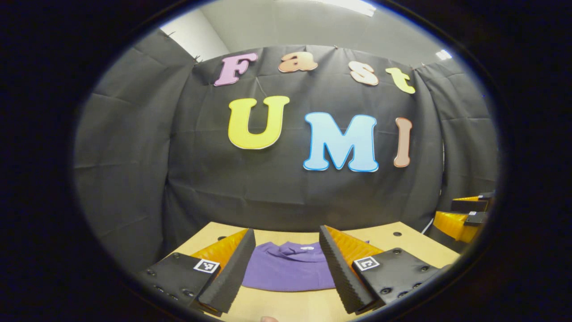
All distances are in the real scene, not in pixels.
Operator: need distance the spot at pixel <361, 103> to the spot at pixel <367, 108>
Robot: around 0.048 m
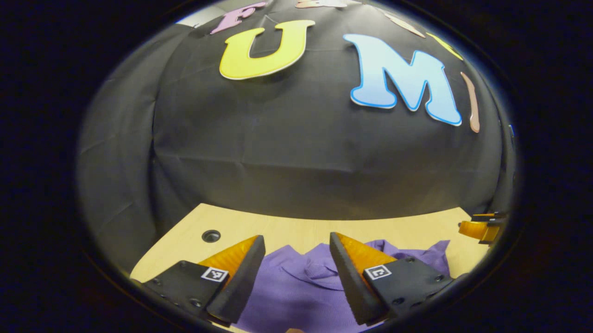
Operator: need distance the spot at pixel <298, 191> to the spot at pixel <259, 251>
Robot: around 0.319 m
